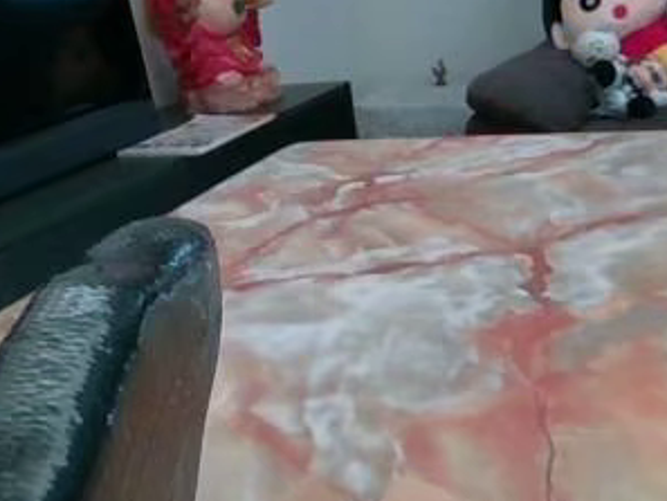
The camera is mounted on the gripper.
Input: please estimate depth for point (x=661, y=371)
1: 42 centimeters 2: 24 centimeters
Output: 1: 42 centimeters
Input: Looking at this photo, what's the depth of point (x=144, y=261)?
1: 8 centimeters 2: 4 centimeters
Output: 1: 8 centimeters
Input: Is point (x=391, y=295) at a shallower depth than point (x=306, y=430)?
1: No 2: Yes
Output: 1: No
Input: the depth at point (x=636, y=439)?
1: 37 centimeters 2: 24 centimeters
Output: 1: 37 centimeters
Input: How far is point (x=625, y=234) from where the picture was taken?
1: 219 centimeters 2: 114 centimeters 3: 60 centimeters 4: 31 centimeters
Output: 3: 60 centimeters
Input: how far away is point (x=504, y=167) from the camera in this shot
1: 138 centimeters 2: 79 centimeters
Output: 2: 79 centimeters
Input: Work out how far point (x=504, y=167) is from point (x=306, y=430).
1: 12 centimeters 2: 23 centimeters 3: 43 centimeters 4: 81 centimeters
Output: 3: 43 centimeters
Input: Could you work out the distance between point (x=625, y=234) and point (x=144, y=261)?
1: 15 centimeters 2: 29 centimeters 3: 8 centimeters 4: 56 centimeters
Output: 4: 56 centimeters
